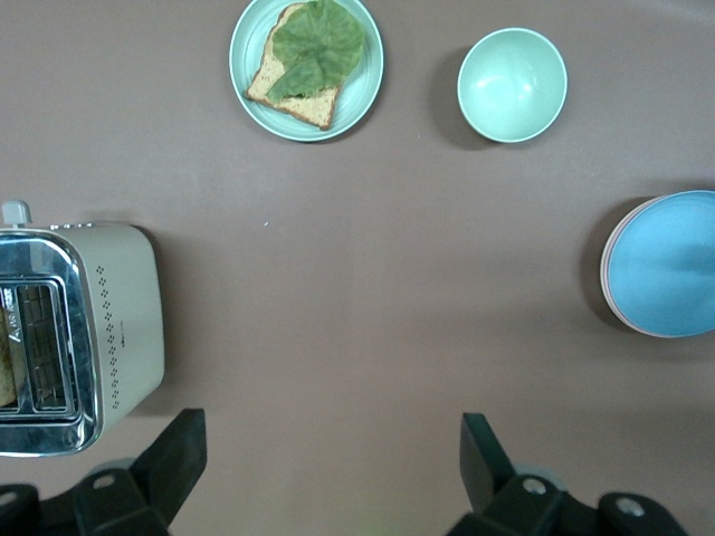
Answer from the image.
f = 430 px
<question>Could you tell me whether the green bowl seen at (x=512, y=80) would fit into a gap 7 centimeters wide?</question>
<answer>no</answer>
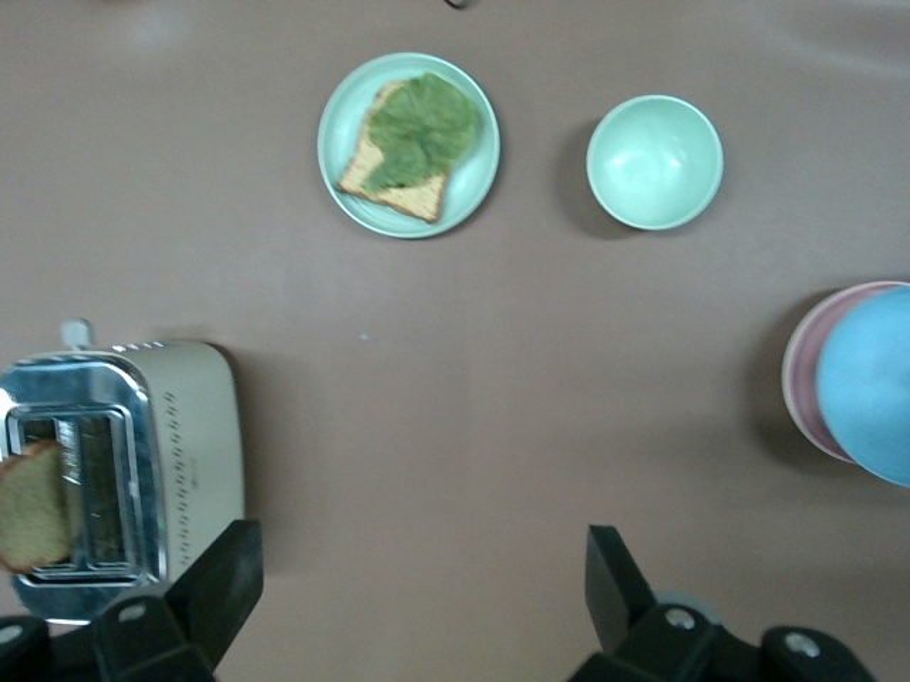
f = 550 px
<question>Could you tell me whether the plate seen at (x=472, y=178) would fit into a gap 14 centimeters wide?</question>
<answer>no</answer>
